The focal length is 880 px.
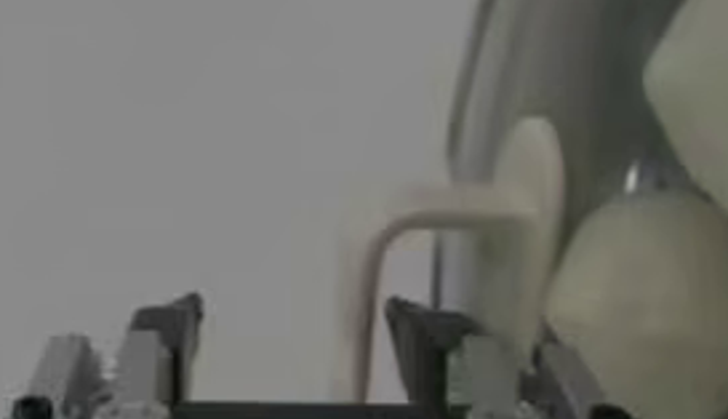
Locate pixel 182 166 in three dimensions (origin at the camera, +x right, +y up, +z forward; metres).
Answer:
(-0.105, 0.025, 0.499)

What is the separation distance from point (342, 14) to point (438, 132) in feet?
0.292

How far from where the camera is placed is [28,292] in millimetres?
503

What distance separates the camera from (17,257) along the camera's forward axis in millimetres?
497

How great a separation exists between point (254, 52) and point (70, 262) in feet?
0.534

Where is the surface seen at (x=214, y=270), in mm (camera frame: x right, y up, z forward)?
(-89, -36, 519)

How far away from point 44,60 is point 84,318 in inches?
6.05

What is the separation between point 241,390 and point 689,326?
31.8 centimetres

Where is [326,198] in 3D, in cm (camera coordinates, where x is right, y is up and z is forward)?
(-2.3, 0.7, 51.8)

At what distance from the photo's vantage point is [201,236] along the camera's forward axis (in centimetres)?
51.2

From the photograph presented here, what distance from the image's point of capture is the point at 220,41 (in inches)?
19.03

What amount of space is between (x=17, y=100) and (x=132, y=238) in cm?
10.3

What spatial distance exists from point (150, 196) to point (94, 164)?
3.7 centimetres

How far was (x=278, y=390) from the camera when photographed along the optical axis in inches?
21.41

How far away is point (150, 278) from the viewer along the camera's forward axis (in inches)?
20.23

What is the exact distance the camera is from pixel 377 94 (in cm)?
50.6

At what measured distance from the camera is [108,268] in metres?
0.507

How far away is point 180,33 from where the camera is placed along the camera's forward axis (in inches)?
18.83
